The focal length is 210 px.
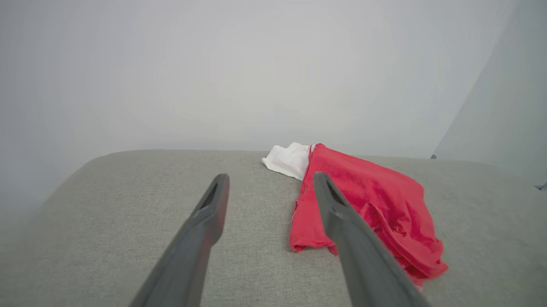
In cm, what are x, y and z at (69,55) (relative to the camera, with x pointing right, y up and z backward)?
(-46.8, 24.7, -45.4)

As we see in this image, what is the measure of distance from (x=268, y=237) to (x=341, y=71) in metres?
0.482

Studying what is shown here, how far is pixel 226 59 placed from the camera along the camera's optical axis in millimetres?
501

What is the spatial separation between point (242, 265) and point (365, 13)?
0.595 meters

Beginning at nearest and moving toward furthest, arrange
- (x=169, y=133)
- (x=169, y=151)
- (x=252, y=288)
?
(x=252, y=288)
(x=169, y=151)
(x=169, y=133)

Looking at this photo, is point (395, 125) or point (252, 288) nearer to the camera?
point (252, 288)

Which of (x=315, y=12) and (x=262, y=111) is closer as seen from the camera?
(x=315, y=12)

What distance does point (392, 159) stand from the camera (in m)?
0.516

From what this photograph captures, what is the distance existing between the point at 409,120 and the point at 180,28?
70.7cm

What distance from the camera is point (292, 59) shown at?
20.58 inches

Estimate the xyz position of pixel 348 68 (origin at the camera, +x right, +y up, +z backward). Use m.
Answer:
(0.201, 0.255, -0.557)

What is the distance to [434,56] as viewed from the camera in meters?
0.572

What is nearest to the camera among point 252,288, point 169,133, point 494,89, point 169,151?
point 252,288

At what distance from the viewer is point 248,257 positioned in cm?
25.4

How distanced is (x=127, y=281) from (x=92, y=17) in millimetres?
536

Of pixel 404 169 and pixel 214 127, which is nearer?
pixel 404 169

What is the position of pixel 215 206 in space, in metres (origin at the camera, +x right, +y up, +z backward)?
(-0.023, -0.017, -0.082)

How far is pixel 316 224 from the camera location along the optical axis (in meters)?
0.270

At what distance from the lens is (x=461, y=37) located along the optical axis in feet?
1.811

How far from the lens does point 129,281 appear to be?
219mm

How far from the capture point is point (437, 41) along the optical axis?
1.802ft

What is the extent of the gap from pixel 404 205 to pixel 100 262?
381 mm

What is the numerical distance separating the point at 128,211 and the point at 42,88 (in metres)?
0.479
